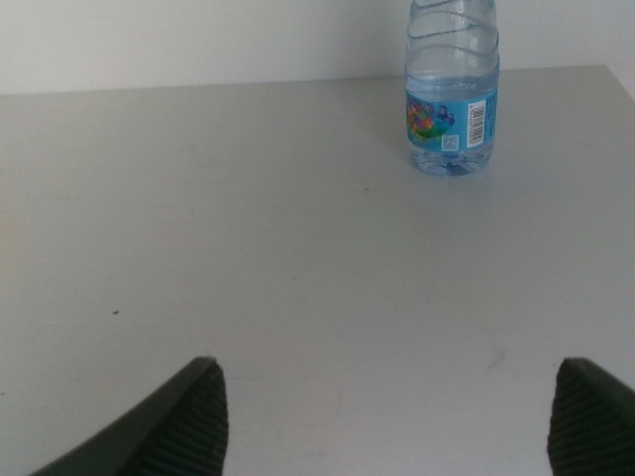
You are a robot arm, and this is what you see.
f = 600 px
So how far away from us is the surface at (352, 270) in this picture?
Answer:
376 millimetres
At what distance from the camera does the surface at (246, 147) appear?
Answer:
518 millimetres
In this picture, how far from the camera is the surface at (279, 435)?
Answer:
286 millimetres
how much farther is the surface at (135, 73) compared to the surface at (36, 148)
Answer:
95 millimetres
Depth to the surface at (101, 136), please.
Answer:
555 millimetres
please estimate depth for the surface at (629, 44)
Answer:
565 millimetres
